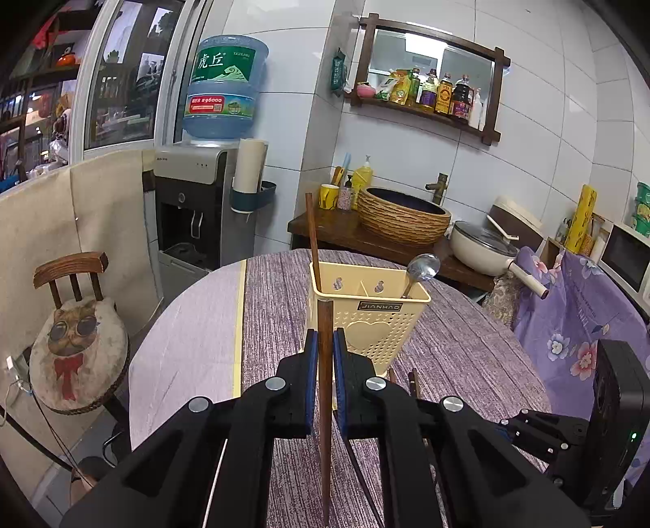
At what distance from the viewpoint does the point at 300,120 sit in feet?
2.478

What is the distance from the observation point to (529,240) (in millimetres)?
795

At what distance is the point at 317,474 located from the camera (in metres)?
0.208

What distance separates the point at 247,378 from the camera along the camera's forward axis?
30.6cm

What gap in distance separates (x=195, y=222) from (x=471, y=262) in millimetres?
961

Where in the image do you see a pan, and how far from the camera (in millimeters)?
(483, 247), 709 millimeters

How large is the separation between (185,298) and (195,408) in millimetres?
414

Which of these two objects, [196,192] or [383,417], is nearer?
[383,417]

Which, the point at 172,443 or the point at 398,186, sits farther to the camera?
the point at 398,186

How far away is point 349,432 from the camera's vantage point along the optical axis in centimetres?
6.2

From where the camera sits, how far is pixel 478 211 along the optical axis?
104.7 centimetres

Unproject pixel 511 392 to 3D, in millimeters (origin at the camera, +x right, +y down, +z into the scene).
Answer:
(350, 225, 330)

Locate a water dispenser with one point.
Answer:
(202,202)

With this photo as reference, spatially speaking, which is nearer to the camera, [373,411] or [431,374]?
[373,411]

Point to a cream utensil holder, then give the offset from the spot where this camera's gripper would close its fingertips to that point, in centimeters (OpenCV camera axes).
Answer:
(374,320), offset (5.6, 2.0, 14.7)

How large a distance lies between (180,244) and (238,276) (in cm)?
56.5

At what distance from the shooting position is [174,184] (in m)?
0.676

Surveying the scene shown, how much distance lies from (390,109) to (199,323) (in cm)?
116.4

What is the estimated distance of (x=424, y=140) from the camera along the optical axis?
98.7cm

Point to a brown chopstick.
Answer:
[325,390]

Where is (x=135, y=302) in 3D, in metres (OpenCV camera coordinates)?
(-0.756, 0.120, 0.776)

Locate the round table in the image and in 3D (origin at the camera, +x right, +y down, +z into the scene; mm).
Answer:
[190, 341], at (-208, 106, 333)

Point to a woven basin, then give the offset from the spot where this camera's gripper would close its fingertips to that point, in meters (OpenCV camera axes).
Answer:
(401, 215), offset (0.250, -0.224, 0.646)
